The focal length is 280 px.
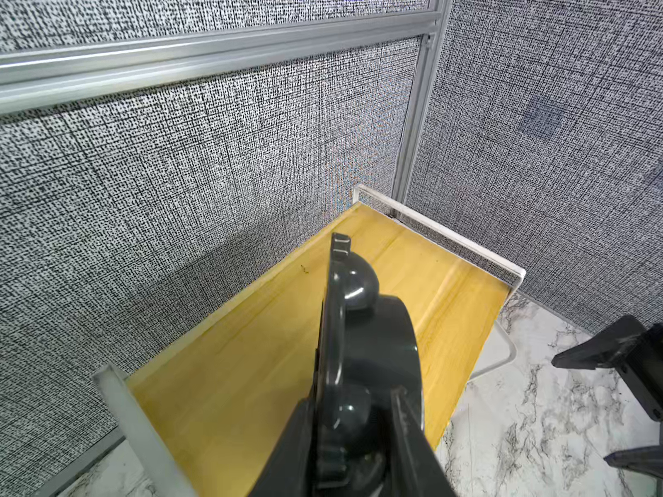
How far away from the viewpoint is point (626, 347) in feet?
0.804

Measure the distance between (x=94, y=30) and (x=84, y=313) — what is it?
1.036ft

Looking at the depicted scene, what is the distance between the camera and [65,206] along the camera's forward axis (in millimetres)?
331

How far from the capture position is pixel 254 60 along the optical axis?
0.346 meters

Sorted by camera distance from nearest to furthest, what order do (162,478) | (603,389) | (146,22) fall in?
1. (162,478)
2. (146,22)
3. (603,389)

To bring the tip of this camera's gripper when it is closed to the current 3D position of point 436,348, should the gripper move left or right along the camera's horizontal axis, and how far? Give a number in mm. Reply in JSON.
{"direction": "right", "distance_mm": 83}

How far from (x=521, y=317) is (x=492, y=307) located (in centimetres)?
49.3

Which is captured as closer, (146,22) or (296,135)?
(146,22)

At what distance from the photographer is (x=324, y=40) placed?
40.2 centimetres

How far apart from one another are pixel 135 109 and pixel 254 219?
0.764ft

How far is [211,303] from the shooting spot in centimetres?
54.8

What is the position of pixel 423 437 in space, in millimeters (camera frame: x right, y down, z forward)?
(25, 47, 72)

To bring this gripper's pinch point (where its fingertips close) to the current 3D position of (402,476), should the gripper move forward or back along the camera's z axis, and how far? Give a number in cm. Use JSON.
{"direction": "back", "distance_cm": 3.3}

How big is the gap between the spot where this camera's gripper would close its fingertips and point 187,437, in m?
0.145

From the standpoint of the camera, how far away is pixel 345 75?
20.06 inches

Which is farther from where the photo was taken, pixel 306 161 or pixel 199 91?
pixel 306 161

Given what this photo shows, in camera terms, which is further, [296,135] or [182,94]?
[296,135]

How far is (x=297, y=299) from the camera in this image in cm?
25.5

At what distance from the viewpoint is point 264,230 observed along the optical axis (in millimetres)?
560

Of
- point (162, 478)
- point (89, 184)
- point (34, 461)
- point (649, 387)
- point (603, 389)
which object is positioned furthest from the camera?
point (603, 389)

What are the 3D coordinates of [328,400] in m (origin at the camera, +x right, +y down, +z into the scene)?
(-0.001, 0.040, 0.078)

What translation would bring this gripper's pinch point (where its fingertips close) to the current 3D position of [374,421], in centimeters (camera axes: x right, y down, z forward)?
(0.7, -0.4, -1.3)

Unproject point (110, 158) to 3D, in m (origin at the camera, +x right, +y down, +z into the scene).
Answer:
(-0.255, -0.097, 0.339)

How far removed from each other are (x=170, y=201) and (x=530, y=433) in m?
0.695

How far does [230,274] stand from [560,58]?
2.347 ft

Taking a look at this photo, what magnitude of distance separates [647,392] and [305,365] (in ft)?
1.016

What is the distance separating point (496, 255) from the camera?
0.869ft
